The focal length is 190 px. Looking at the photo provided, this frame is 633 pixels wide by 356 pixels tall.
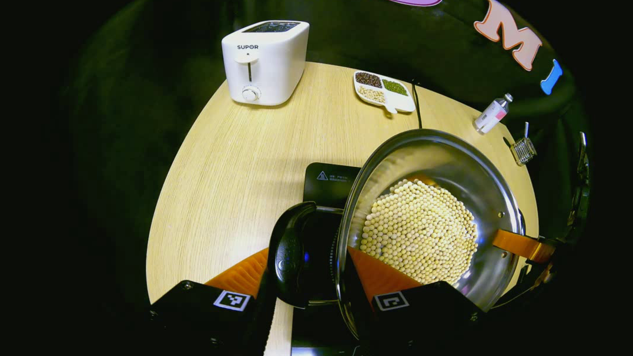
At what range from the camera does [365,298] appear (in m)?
0.069

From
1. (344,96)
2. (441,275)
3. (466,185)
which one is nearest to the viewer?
(441,275)

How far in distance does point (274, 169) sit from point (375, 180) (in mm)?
152

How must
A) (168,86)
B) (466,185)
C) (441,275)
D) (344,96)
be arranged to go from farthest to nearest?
1. (344,96)
2. (168,86)
3. (466,185)
4. (441,275)

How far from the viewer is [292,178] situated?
267 mm

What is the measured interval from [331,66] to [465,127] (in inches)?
17.64

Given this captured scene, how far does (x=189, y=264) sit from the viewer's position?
0.186 m

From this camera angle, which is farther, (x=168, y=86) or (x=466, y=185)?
(x=168, y=86)

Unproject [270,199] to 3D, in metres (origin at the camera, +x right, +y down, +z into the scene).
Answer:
(-0.062, 0.034, 0.249)

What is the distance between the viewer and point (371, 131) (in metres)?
0.333

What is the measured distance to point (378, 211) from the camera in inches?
7.35

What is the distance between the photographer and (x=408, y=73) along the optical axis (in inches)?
17.85

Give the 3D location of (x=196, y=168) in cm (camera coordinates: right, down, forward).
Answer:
(-19.0, -1.4, 25.2)

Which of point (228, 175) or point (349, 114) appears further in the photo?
point (349, 114)

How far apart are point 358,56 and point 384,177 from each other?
0.482 meters

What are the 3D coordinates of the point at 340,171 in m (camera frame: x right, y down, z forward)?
(0.028, -0.009, 0.224)

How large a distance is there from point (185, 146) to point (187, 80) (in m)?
0.177

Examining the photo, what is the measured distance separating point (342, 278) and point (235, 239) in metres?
0.169

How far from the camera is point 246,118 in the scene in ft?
1.017

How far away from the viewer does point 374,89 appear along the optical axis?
0.387 m

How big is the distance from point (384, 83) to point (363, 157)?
0.281 metres

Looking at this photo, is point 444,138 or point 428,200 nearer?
point 444,138

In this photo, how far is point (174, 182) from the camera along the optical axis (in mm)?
236
